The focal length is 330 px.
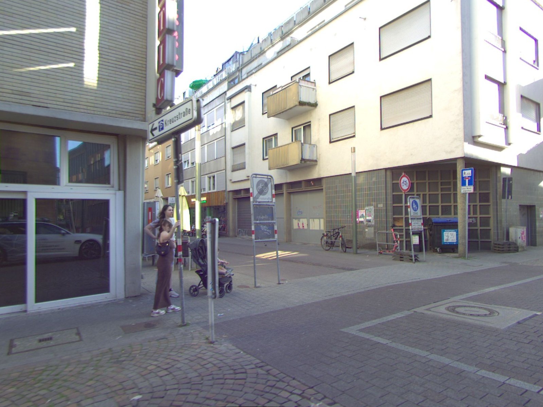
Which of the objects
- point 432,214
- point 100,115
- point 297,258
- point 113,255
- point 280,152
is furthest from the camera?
point 280,152

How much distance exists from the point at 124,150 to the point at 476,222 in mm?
14824

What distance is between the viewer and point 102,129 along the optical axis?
6158 mm

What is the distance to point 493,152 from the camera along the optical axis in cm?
1454

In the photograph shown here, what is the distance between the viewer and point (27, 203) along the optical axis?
17.7ft

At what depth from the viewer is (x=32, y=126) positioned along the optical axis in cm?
551

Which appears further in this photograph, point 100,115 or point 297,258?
point 297,258

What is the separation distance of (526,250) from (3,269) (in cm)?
1742

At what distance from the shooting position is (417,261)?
11279mm

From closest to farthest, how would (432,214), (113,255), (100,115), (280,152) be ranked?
(100,115)
(113,255)
(432,214)
(280,152)

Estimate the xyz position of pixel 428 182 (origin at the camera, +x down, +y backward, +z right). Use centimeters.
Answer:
(-89, -1549, 702)

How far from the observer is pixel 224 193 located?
27.6 meters

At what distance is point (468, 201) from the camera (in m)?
15.1

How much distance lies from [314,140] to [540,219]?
39.6 feet

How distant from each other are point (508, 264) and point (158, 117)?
11.1 m

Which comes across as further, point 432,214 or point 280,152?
point 280,152

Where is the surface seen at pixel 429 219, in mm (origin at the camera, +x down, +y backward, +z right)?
(641, -14248, 6537)

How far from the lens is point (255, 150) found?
79.0ft

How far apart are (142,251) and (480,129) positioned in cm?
1289

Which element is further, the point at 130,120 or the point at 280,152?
the point at 280,152

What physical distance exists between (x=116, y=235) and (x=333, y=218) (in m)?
13.3

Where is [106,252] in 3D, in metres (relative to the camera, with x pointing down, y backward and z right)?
(0.89, -6.13, -3.12)

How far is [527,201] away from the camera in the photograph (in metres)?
16.9
